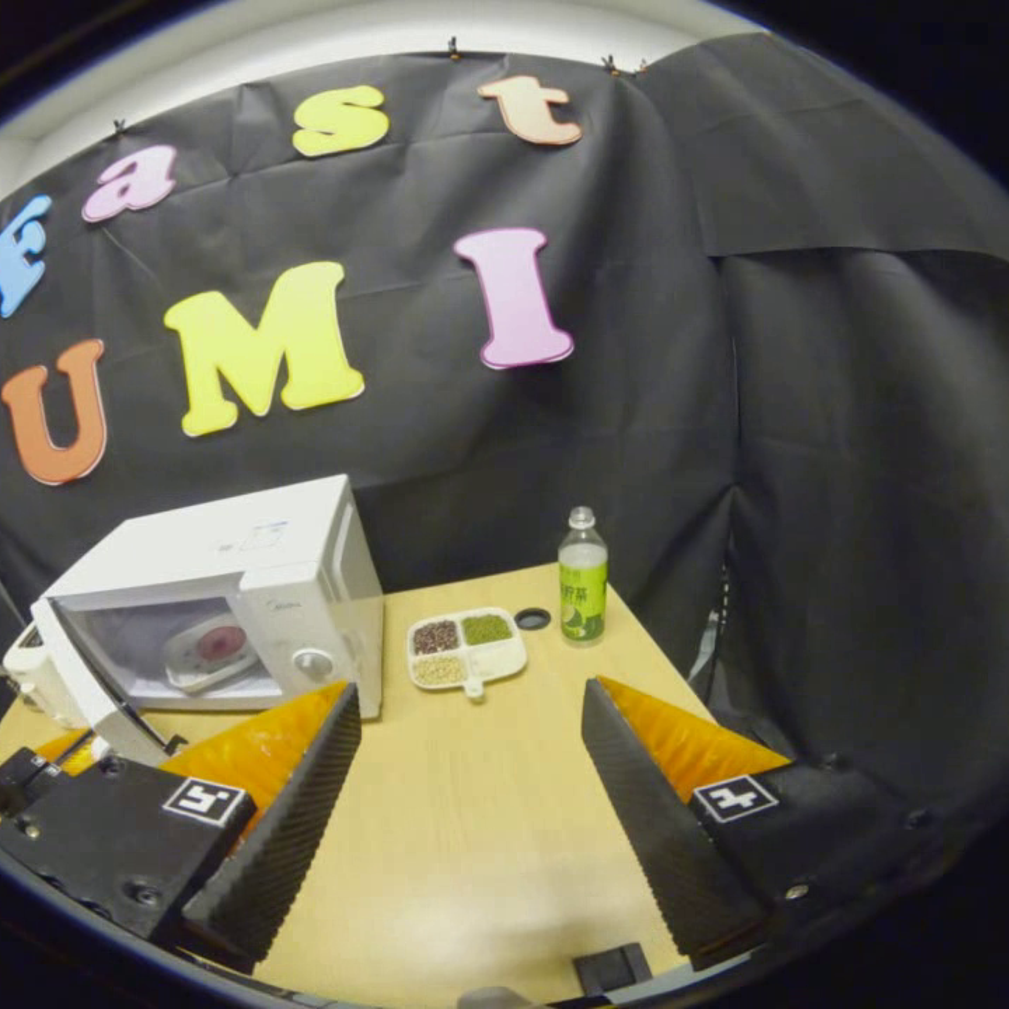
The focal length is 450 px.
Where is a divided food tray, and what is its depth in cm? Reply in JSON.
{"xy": [453, 663], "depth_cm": 57.5}
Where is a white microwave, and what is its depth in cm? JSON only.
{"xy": [209, 614], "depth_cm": 63.0}
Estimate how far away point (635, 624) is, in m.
0.596
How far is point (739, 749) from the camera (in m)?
0.079
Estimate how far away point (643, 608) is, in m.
0.989
